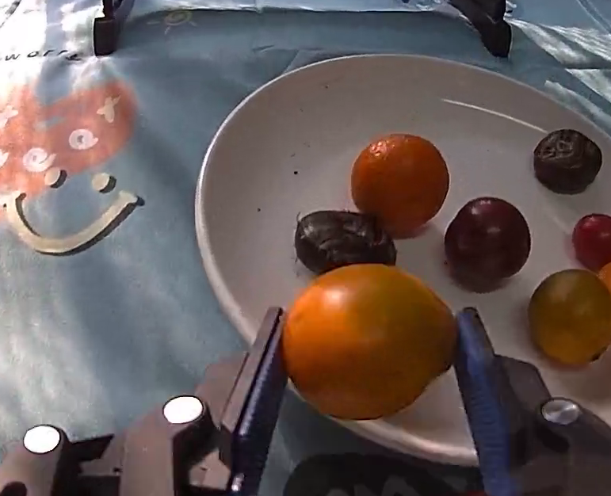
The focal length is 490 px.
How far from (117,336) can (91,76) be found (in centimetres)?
20.0

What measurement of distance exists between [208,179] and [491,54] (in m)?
0.317

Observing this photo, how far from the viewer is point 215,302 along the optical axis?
211mm

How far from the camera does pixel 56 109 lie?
279mm

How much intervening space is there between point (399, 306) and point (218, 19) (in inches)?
13.38

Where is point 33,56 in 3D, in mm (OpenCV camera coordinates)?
(-219, -141, 319)

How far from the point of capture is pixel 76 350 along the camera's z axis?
19.0cm

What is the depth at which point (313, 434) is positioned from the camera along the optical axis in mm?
177

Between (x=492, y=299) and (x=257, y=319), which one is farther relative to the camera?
(x=492, y=299)

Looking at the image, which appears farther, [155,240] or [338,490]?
[155,240]

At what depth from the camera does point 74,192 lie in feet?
0.793

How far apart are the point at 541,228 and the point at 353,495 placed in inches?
6.91

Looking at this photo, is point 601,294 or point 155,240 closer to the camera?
point 601,294

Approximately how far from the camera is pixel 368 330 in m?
0.105

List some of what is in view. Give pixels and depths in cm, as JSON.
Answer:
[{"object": "white plate", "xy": [244, 184], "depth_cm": 23.4}, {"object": "large orange fruit", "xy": [367, 342], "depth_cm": 10.4}, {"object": "red tomato", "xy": [598, 239], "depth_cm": 21.5}]

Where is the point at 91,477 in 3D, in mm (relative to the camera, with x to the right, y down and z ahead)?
(-40, 42, 75)

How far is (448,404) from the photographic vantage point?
0.589 feet

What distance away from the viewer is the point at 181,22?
0.362 m
